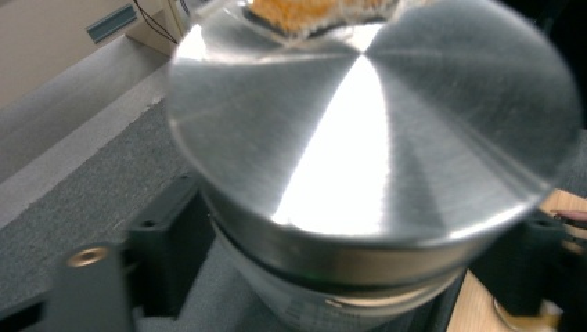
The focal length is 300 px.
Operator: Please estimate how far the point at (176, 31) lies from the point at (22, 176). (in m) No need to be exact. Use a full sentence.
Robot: The estimated distance from the point at (22, 176) to the point at (176, 31) is 1.0 m.
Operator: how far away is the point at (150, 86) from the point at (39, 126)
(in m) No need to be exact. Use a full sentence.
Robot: The segment joining the point at (39, 126) and the point at (150, 86) has a length of 0.5 m.
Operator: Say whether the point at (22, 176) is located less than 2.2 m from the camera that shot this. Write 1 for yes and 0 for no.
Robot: 1
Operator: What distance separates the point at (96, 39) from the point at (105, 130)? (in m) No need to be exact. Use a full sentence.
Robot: The point at (105, 130) lies at a distance from the point at (96, 39) of about 0.4 m.
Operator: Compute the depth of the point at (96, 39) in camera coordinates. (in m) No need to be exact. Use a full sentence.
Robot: In this image, the depth of the point at (96, 39) is roughly 1.3 m.
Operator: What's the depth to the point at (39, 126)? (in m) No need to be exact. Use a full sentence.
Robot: The camera depth at the point at (39, 126) is 1.4 m.
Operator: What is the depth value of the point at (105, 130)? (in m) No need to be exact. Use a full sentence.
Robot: From the viewpoint of this photo, the point at (105, 130) is 1.5 m away.
